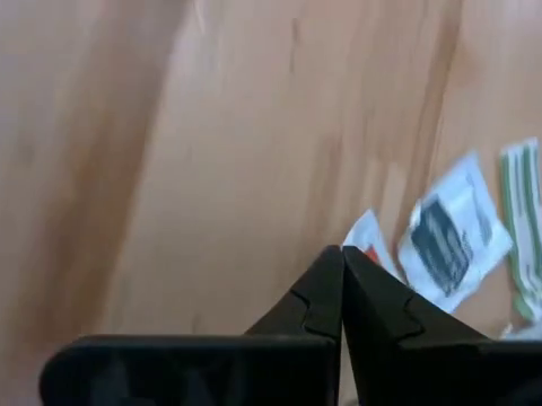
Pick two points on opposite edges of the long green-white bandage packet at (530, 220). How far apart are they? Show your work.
Physical span ≈ 8.8 cm
Edge pixels: (522, 142), (541, 316)
Apparent span = √((541 − 522)² + (316 − 142)²) = 175 px
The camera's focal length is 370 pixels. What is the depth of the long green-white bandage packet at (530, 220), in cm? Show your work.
Distance = focal length × physical span ÷ apparent span = 370 × 8.8 ÷ 175 = 18.6 cm
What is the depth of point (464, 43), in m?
0.149
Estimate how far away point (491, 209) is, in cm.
16.0
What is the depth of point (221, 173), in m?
0.100
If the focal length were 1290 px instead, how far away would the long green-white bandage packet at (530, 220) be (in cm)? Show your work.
Distance = focal length × physical span ÷ apparent span = 1290 × 8.8 ÷ 175 = 64.9 cm
